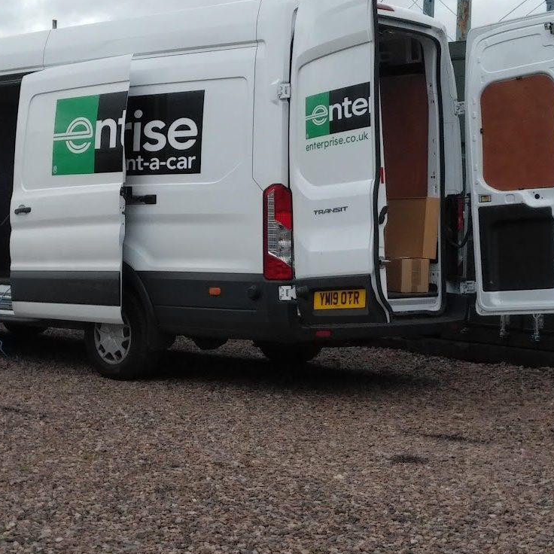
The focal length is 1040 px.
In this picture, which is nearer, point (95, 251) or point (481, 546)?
point (481, 546)

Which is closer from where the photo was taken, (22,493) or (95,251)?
(22,493)

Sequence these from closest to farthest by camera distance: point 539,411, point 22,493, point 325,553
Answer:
point 325,553
point 22,493
point 539,411

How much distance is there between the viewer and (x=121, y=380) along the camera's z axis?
7.53 metres

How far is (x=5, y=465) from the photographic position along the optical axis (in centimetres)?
498

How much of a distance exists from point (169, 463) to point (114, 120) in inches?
115

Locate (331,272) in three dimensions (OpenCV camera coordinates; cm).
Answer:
(34, -3, 643)

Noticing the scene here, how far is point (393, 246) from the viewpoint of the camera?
7449 mm

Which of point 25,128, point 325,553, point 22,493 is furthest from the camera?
point 25,128

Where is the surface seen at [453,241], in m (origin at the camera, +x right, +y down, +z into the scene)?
(1.25, -0.25, 7.35)

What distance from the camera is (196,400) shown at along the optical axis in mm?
6768

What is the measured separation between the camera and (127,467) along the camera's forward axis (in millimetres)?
4982

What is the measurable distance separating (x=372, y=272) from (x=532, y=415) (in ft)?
4.42

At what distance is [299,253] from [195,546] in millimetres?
3001

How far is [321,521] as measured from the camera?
4169 mm

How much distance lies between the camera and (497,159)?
699 centimetres

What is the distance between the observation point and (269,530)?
403cm

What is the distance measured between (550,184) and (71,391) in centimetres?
348

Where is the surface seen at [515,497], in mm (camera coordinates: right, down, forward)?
(1036, 955, 4534)

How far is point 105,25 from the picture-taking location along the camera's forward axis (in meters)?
7.59

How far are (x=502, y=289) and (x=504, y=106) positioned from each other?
123 centimetres

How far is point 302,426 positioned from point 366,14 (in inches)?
98.1

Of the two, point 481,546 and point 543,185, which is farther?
point 543,185
